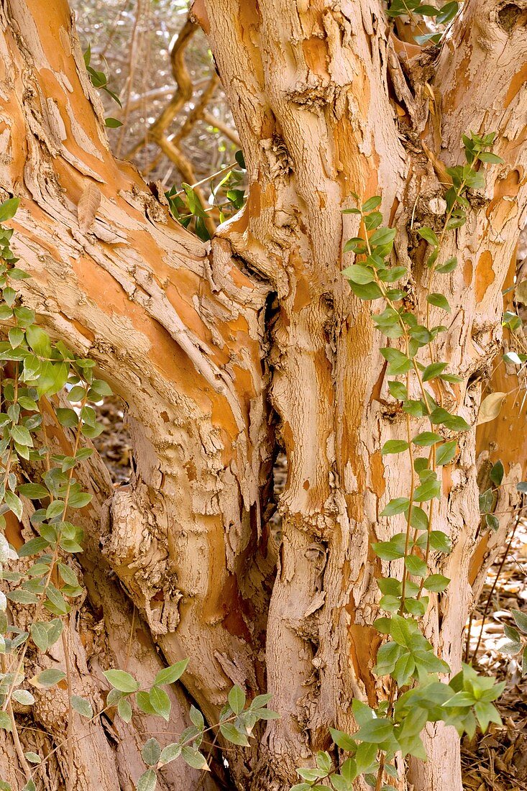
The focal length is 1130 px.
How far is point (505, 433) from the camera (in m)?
1.205
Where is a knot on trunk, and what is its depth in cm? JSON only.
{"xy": [141, 556], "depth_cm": 103.2}
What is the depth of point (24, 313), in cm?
91.8
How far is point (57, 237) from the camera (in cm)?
94.8
